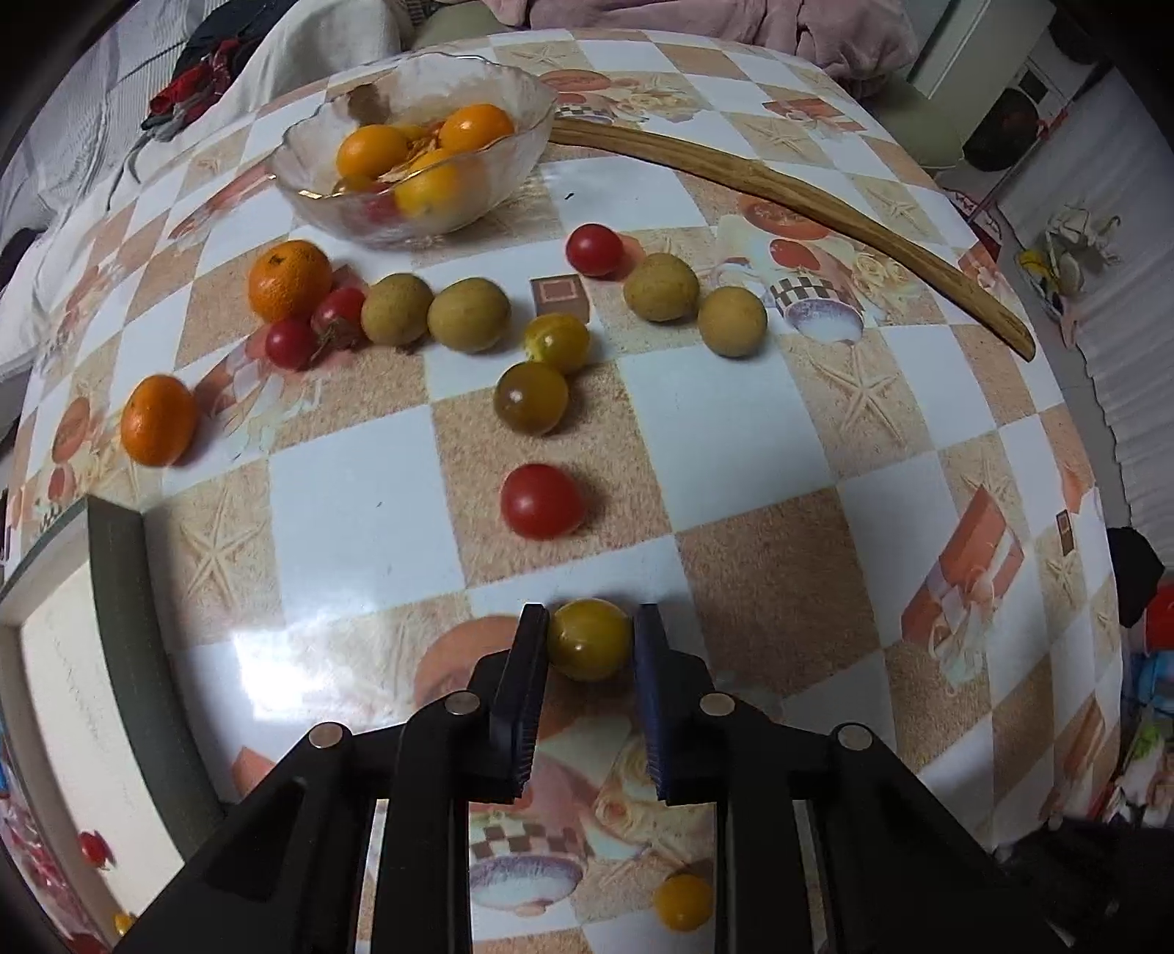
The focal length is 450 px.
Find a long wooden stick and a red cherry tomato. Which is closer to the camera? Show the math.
Long wooden stick: pixel (748, 177), depth ≈ 17.7 cm
Red cherry tomato: pixel (544, 505), depth ≈ 12.0 cm
Depths: 12.0 < 17.7
Closer: red cherry tomato
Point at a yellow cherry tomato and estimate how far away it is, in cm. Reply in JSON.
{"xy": [588, 637], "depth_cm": 11.1}
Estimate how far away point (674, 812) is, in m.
0.118
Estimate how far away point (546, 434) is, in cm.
14.4
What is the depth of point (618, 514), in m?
0.140
